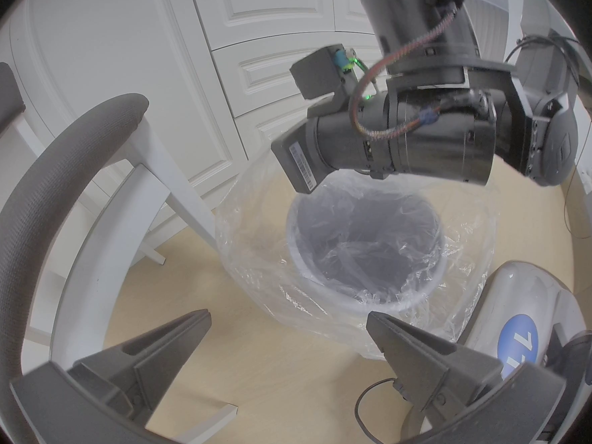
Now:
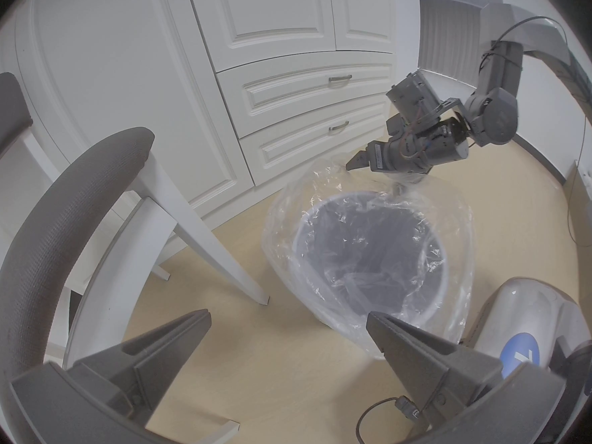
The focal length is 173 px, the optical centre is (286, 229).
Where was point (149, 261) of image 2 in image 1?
[140, 231]
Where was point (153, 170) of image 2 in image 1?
[146, 136]
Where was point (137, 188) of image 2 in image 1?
[129, 154]
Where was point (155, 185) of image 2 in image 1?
[148, 151]
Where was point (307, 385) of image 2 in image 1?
[305, 367]
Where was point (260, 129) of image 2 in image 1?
[257, 108]
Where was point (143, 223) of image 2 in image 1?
[134, 190]
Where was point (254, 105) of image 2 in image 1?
[251, 83]
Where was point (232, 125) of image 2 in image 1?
[227, 103]
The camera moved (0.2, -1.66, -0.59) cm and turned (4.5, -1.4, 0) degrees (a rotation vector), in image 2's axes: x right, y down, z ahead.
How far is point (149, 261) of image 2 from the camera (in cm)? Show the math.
In image 1: (140, 231)
Lens distortion: too large to triangulate
Depth by eye ≈ 12.2 cm
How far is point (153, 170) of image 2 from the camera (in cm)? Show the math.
In image 1: (146, 136)
Lens distortion: too large to triangulate
Depth by eye ≈ 11.9 cm
